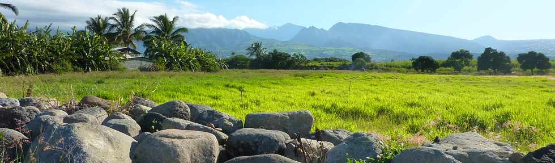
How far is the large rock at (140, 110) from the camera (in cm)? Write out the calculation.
Endpoints: (131, 116), (149, 107)
Real size ≈ 33.6 cm
Size in pixels = √((149 - 131)² + (116 - 107)²) = 20 px
Focal length ≈ 350 px
Distance = focal length × real size / size in pixels = 350 × 33.6 / 20 = 588.0 cm
